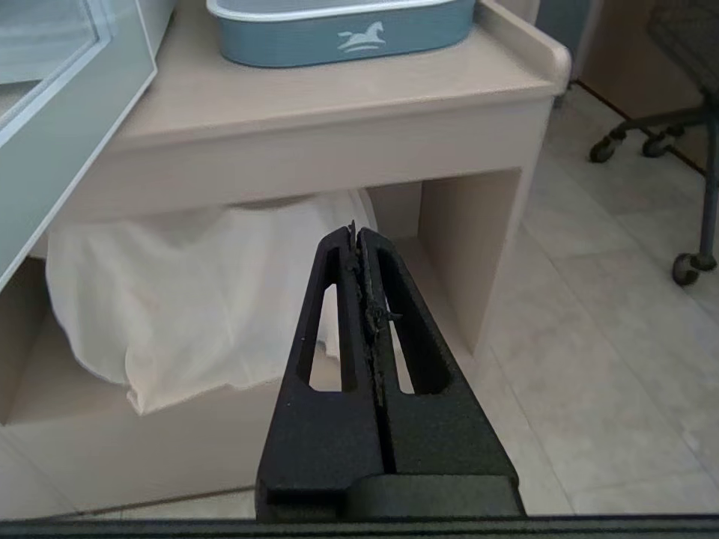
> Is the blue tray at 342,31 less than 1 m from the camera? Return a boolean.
True
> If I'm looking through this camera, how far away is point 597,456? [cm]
Roughly 116.8 cm.
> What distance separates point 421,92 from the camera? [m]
Roughly 0.522 m.
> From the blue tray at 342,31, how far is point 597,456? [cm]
Roughly 108.8 cm.
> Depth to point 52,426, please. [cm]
Roughly 77.2 cm.
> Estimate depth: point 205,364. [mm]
Roughly 792 mm.
